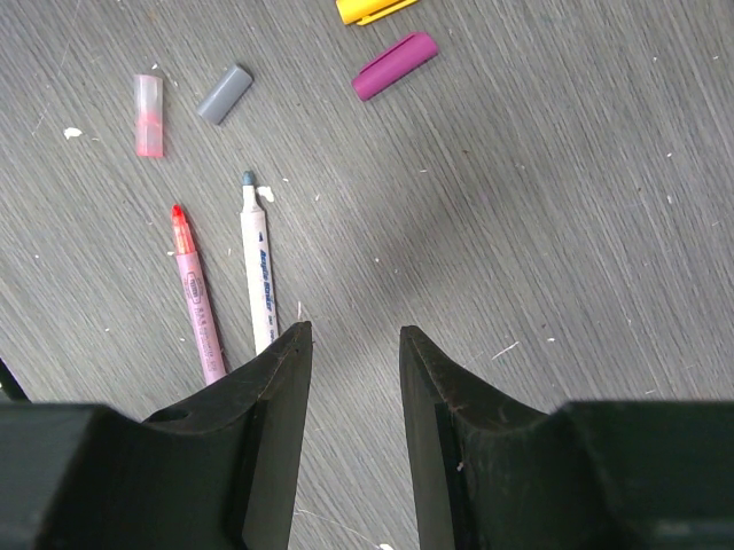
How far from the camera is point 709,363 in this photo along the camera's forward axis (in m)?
0.24

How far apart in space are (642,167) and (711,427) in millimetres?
229

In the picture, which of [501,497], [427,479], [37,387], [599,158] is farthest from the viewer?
[37,387]

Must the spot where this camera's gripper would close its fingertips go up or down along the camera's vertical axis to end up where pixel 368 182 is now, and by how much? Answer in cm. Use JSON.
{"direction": "up", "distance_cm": 6.8}

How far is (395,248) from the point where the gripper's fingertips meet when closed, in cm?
9.6

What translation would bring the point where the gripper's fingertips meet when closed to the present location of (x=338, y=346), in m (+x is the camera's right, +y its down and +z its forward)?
(-0.010, 0.019, 0.100)

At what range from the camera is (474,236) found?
0.23 m

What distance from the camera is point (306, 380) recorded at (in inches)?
5.22

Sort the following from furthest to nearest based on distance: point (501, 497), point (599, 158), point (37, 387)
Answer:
point (37, 387)
point (599, 158)
point (501, 497)

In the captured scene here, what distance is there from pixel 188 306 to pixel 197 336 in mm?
17

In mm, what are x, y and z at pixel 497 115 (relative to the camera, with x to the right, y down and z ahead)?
(67, -81, 220)

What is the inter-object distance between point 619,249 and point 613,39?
0.10 meters

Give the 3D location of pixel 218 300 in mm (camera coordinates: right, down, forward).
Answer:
(-79, 11, 249)

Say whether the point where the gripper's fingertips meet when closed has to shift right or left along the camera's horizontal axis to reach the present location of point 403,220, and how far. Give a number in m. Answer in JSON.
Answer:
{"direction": "right", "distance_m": 0.024}

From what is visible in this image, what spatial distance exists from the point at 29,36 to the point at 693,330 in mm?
375

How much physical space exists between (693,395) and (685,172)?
0.396 ft

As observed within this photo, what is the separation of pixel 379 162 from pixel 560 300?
0.12 metres

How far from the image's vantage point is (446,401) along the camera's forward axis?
0.269ft

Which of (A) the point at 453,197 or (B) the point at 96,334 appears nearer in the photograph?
(A) the point at 453,197

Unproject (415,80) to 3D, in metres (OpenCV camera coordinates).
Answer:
(0.027, -0.097, 0.219)

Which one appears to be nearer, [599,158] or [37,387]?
[599,158]

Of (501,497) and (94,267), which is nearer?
(501,497)

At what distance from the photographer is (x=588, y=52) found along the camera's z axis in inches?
8.32

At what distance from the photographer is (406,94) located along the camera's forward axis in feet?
0.72

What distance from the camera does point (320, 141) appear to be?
22.7 cm

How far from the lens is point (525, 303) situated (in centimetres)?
23.9

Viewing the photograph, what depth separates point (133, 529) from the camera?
0.134 ft
